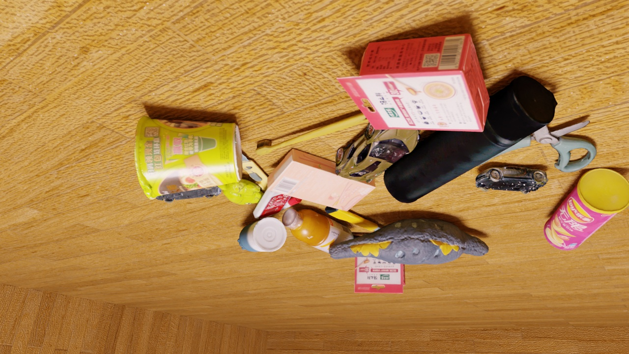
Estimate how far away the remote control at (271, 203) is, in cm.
80.3
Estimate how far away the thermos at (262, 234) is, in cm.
92.7
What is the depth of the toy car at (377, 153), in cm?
62.8
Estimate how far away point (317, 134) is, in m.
0.605
